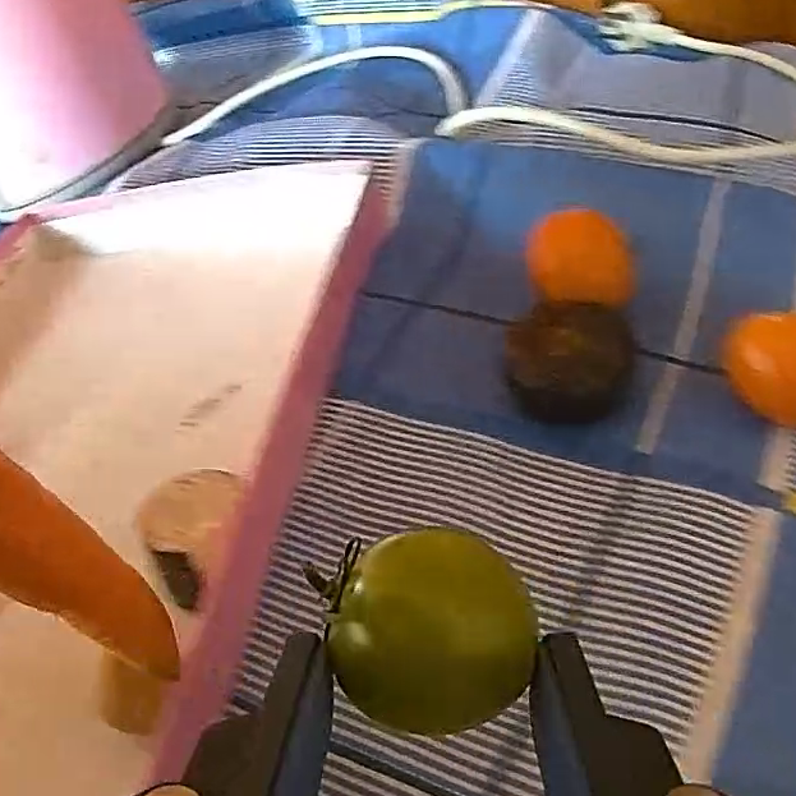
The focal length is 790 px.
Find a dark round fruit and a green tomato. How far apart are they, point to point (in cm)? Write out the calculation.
Dark round fruit: pixel (570, 357), depth ≈ 22.7 cm
Green tomato: pixel (435, 622), depth ≈ 11.0 cm
Difference in the image plane ≈ 6.5 cm
Depth difference = 22.7 - 11.0 = 11.7 cm
Total distance = √(difference in the image plane² + depth difference²) = √(6.5² + 11.7²) = 13.4 cm
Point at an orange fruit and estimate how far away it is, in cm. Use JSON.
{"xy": [782, 363], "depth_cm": 20.6}
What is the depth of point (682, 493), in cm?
20.9
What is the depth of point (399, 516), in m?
0.22
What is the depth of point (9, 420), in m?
0.28
